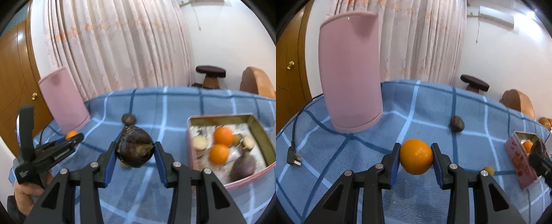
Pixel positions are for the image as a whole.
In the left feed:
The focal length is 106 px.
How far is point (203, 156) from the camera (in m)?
0.158
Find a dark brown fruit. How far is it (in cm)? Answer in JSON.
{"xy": [135, 148], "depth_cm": 9.8}
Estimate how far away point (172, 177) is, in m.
0.065
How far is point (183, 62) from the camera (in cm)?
167.7
